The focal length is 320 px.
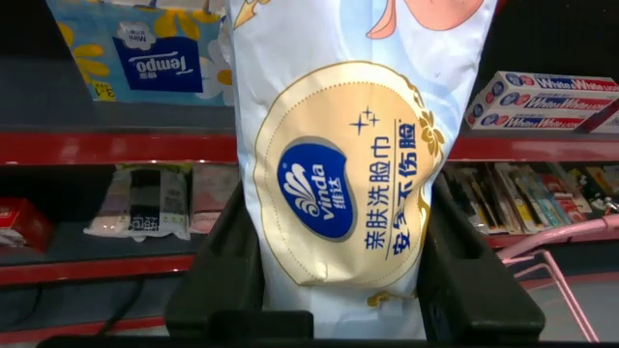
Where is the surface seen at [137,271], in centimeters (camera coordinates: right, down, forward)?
(-39.3, 21.4, 71.7)

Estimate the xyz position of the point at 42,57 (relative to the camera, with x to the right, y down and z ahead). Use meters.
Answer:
(-0.372, -0.169, 0.433)

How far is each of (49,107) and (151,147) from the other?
133 mm

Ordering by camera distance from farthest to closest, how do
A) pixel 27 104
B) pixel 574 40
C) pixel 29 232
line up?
pixel 29 232
pixel 574 40
pixel 27 104

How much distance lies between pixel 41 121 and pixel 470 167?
106.6 cm

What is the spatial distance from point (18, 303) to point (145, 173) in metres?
0.630

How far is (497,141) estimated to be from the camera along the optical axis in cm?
49.9

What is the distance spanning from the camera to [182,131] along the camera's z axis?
15.82 inches

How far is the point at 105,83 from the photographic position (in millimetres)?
385

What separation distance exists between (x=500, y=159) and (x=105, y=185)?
855mm

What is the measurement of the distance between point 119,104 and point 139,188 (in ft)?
1.198

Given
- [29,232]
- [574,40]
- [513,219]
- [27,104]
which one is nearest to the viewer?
[27,104]

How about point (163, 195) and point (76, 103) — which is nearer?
point (76, 103)

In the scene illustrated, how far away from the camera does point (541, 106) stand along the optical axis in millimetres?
470

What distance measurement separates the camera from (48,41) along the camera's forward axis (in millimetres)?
425

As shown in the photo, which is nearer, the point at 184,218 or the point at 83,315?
the point at 184,218

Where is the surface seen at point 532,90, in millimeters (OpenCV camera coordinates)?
(310, -123, 435)

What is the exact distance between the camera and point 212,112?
0.425 metres

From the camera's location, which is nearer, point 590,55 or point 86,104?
point 86,104

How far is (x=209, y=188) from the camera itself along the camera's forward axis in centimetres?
78.0

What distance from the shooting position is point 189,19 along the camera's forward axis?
335 millimetres

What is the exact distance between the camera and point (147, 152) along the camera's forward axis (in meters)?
0.400

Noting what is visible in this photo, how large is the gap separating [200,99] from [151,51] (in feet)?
0.269
